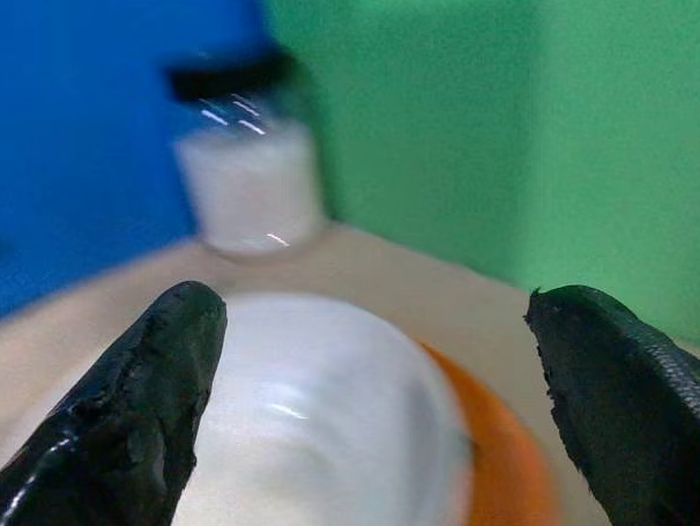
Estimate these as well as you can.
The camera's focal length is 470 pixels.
<question>Is it pixel [516, 280] or pixel [595, 38] that's farther from the camera? Format: JSON</question>
<answer>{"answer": "pixel [516, 280]"}</answer>
<question>Which is closer to the camera if you compare pixel [670, 445] and pixel [441, 38]? Format: JSON</question>
<answer>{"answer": "pixel [670, 445]"}</answer>
<question>Which is nearer to us in this shot, pixel [170, 459] or pixel [342, 47]? Format: JSON</question>
<answer>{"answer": "pixel [170, 459]"}</answer>
<question>how far apart pixel [603, 328] and pixel [595, 38]
Use metres. Format: JSON</question>
<answer>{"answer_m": 0.199}</answer>
